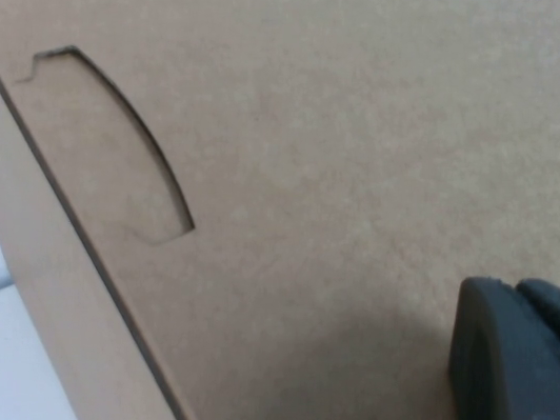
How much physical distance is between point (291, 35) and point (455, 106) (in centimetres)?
4.3

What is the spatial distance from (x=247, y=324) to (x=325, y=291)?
0.016 meters

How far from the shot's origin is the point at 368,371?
4.44 inches

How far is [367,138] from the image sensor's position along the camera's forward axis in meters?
0.141

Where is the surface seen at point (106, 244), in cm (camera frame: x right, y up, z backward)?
(-3.3, -0.7, -12.2)

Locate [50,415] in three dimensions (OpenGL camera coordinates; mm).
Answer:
(-137, -123, -385)

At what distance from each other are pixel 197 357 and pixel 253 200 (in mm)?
35

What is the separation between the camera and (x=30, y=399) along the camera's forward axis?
1.278 ft

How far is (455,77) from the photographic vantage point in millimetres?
156

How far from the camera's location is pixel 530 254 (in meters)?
0.129

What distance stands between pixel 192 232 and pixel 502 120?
0.252 feet

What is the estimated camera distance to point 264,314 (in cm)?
11.7

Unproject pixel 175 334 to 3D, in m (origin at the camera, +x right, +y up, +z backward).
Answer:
(-0.018, -0.022, -0.113)

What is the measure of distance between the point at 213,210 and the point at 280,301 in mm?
24

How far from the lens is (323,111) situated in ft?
0.474

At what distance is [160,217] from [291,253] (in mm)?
27

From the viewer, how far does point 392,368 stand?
0.372 ft

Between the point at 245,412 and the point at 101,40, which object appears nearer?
the point at 245,412

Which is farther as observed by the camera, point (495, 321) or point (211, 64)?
point (211, 64)

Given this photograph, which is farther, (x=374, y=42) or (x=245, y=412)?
(x=374, y=42)

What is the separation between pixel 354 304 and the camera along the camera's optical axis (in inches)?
4.71
